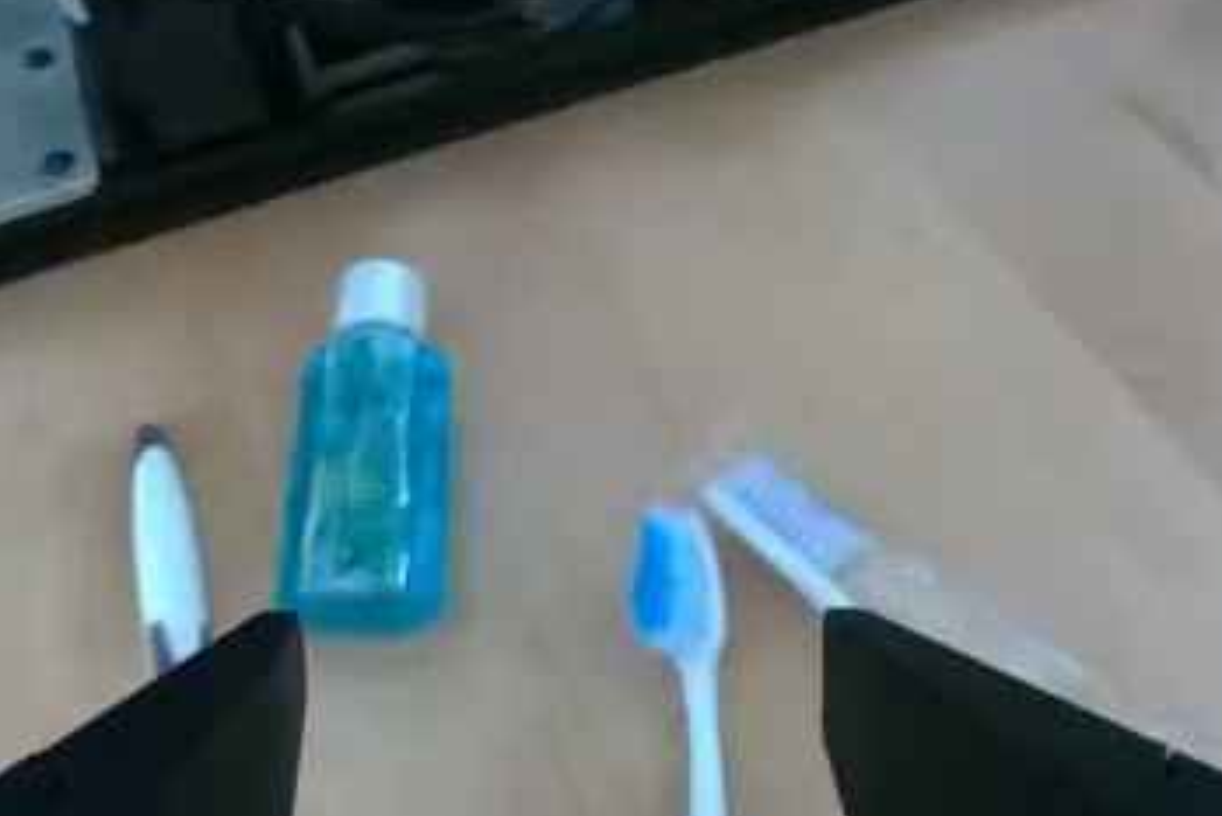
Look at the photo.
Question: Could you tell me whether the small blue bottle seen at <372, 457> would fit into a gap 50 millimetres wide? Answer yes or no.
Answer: Yes.

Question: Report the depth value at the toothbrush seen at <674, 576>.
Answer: 217 millimetres.

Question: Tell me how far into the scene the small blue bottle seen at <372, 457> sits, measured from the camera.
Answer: 237 millimetres.

